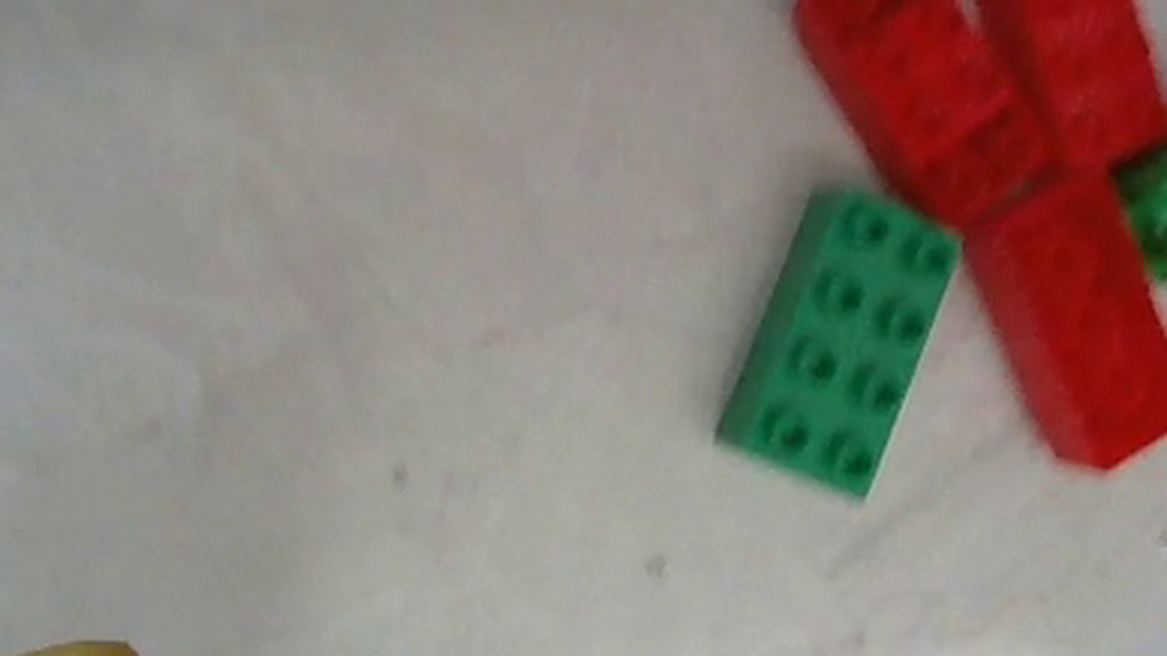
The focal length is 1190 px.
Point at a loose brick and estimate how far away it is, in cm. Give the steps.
Location: (1051, 284)
Edge pixels: (1025, 190), (1133, 455)
Size in pixels = √((1133 - 1025)² + (455 - 190)²) = 286 px
True size ≈ 6.7 cm
Distance from the camera = focal length × true size / size in pixels = 1190 × 6.7 / 286 = 27.9 cm
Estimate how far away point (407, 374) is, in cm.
25.2
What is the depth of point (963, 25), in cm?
26.8
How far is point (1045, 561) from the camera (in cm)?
29.4
